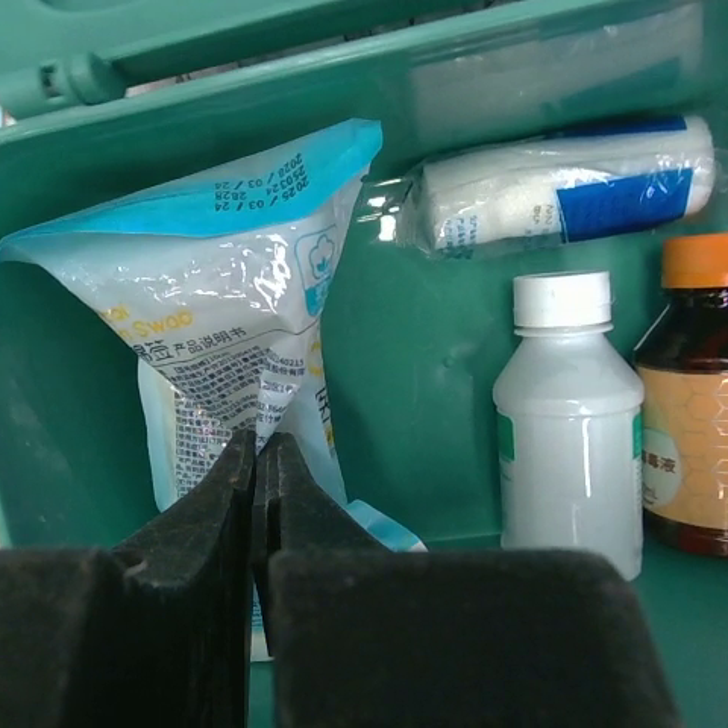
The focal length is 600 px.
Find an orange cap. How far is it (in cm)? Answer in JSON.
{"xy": [722, 258], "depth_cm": 17.3}
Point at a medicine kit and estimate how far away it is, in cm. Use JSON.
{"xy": [416, 329], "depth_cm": 22.1}
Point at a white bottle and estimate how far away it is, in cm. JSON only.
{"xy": [567, 395], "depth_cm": 17.9}
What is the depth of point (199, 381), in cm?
13.6
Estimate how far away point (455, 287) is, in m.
0.217
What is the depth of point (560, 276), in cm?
18.1
